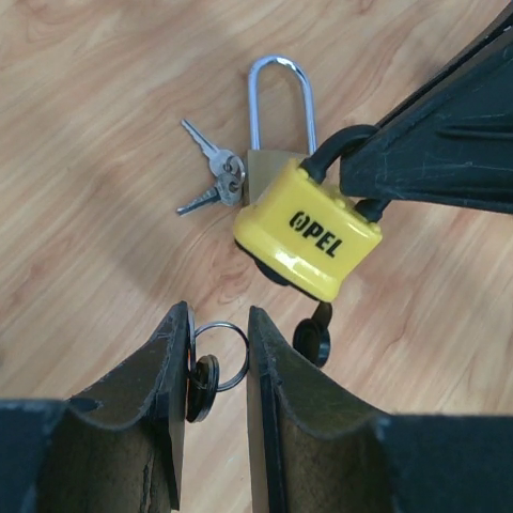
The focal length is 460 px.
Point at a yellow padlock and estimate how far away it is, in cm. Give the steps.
Location: (305, 234)
Edge pixels: (261, 197), (352, 270)
Size in the image = √((352 − 261)² + (270 − 197)²) = 117 px
True size ≈ 4.3 cm
Depth = focal length × true size / size in the image = 460 × 4.3 / 117 = 16.9 cm
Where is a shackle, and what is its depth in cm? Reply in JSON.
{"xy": [270, 59], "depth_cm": 29.8}
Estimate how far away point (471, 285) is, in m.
0.341
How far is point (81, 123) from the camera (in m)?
0.254
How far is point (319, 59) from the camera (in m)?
0.323
